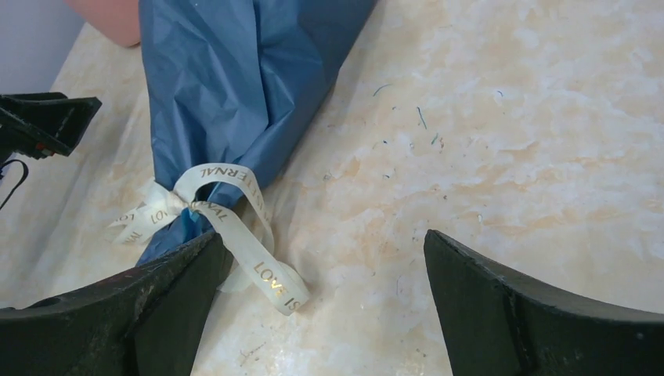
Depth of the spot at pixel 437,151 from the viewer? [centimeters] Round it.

Close to 29 cm.

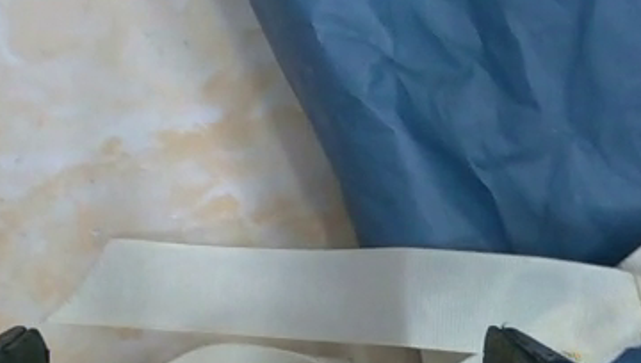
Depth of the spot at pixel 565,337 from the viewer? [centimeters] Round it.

Close to 20 cm.

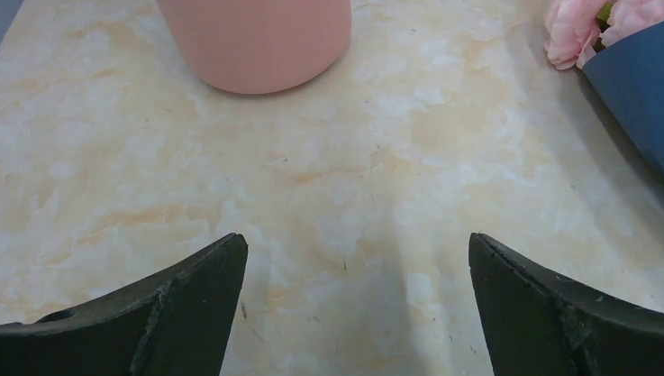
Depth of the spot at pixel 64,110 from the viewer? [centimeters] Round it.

Close to 28 cm.

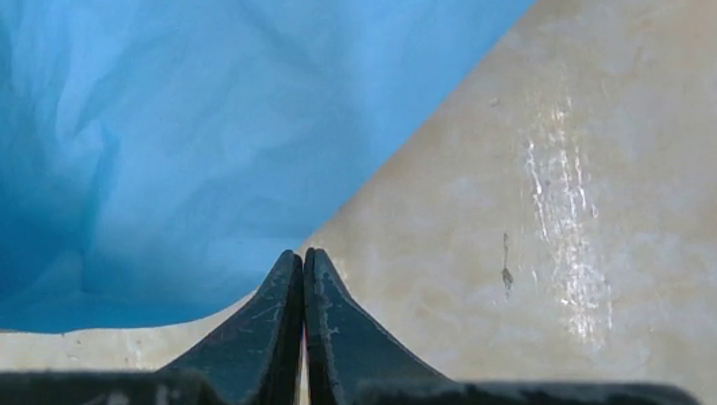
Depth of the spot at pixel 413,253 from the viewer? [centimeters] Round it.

Close to 24 cm.

